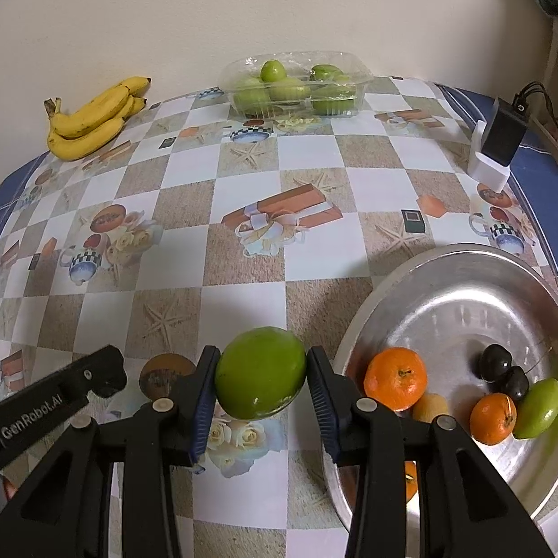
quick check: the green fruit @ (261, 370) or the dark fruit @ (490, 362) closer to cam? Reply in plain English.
The green fruit, by the look of it.
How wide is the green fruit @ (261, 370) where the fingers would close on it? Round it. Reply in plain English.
I'd put it at 4 centimeters.
